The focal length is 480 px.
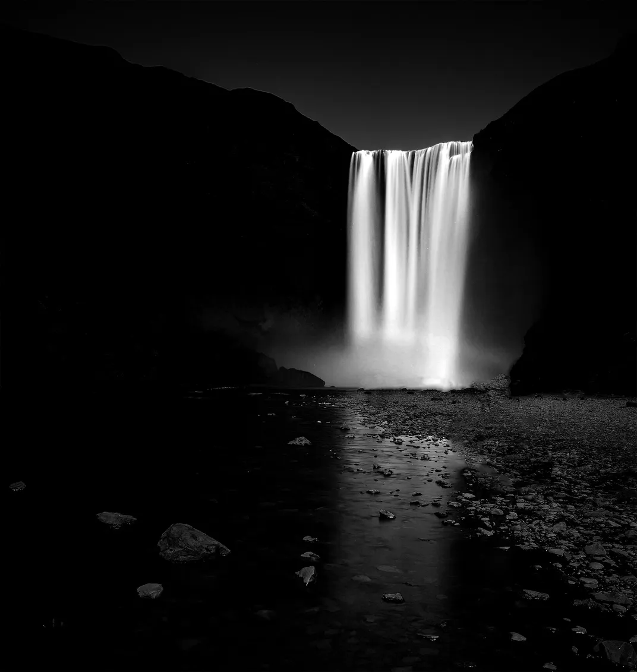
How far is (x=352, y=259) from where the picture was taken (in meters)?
40.4

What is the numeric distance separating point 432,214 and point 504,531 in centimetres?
3360

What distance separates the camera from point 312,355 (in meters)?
41.9

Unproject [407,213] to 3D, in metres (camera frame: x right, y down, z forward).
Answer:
(7.03, -9.63, 37.72)

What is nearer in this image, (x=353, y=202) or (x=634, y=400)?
(x=634, y=400)

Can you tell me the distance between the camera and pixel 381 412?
19.1 m

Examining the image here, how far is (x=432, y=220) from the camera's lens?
37062mm

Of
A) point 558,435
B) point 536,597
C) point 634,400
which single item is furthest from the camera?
point 634,400

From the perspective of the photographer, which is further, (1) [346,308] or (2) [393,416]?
(1) [346,308]

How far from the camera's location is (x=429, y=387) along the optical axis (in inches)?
1282

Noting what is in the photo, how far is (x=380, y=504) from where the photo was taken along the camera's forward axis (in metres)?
7.57

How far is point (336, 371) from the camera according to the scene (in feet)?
131

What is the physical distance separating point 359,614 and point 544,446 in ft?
29.8

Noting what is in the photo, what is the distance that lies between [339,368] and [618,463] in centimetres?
3039

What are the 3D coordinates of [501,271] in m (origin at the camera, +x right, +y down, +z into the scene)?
(13.72, -4.80, 35.91)

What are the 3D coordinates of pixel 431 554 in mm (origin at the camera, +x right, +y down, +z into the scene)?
(1337, 2582, 5664)

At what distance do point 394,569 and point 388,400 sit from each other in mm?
18533

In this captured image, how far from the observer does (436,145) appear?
37094mm

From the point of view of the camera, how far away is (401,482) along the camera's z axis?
347 inches

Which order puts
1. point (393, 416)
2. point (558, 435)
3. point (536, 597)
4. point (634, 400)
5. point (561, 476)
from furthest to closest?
point (634, 400)
point (393, 416)
point (558, 435)
point (561, 476)
point (536, 597)

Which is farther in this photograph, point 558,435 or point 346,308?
point 346,308

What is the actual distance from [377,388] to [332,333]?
36.1ft

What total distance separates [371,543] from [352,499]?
1739mm
